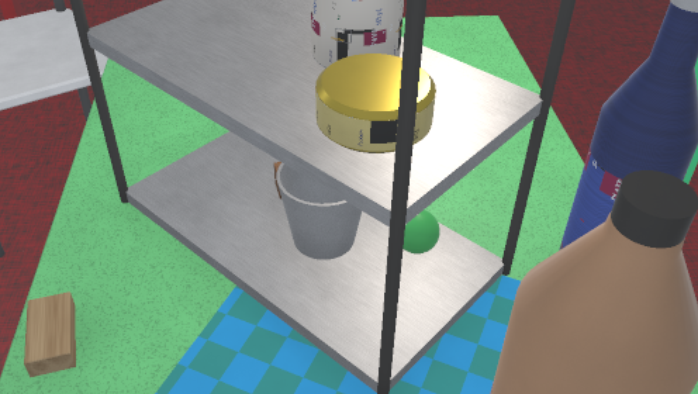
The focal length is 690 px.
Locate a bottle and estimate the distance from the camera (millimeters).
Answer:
[594, 362], 295 millimeters

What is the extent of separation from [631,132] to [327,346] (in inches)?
11.65

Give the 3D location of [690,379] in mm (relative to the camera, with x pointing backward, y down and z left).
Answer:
(-299, 79, -147)

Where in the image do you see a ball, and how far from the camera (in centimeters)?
(421, 232), 63.3 centimeters

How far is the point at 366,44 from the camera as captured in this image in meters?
0.531

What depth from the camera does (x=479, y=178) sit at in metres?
0.773

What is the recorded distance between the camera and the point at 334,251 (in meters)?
0.646

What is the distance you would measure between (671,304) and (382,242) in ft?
1.310

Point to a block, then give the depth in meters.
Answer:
(49, 334), 0.578 meters

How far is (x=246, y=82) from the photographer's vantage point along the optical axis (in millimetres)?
544

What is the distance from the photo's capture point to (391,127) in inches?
18.06

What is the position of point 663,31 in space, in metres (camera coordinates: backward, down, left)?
(-0.485, -0.117, -0.223)

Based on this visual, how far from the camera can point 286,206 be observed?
62.0 cm

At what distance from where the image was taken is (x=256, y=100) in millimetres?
524

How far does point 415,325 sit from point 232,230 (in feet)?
0.680

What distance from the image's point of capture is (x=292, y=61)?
0.570 metres
